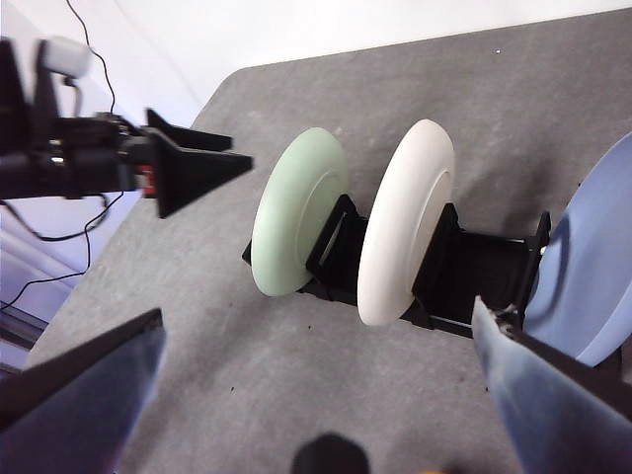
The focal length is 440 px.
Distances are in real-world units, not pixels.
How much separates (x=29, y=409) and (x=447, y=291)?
1.460 feet

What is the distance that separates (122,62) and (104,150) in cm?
109.8

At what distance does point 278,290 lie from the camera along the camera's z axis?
1.581 ft

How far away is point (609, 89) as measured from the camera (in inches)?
20.73

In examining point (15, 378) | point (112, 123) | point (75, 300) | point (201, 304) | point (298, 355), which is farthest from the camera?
point (75, 300)

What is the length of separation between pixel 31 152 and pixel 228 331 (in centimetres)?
34.8

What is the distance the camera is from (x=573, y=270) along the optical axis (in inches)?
16.18

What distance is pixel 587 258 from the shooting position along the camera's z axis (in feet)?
1.283

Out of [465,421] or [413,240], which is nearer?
[413,240]

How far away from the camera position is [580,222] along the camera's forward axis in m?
0.414

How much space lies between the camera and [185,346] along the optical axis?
2.077 ft

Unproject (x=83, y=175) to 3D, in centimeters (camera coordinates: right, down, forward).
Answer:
(-18.5, -4.7, 34.5)

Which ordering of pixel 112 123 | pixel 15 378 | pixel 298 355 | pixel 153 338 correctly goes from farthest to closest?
1. pixel 298 355
2. pixel 112 123
3. pixel 153 338
4. pixel 15 378

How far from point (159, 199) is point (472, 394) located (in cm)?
32.8

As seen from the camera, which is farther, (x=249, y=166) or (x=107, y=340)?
(x=249, y=166)

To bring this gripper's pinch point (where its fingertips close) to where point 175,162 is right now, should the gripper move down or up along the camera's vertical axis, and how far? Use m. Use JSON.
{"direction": "up", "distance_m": 0.084}

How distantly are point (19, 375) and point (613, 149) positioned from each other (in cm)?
41.8

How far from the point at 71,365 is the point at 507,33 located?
742mm

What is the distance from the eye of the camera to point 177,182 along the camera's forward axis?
1.173 feet

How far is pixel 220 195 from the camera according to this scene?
0.806 meters

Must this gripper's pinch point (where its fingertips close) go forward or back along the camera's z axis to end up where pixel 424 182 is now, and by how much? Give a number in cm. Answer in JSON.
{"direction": "forward", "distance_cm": 21.6}

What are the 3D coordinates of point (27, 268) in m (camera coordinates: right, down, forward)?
(-0.925, 0.102, 1.395)

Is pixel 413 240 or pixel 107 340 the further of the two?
pixel 413 240

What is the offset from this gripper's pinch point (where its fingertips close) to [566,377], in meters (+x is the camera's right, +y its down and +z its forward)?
(0.050, 0.004, -0.041)

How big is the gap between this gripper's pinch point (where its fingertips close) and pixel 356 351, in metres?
0.380

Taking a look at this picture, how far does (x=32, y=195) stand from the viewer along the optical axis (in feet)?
1.126

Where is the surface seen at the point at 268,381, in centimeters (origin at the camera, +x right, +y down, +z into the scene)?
(-6.6, 17.4, 52.9)
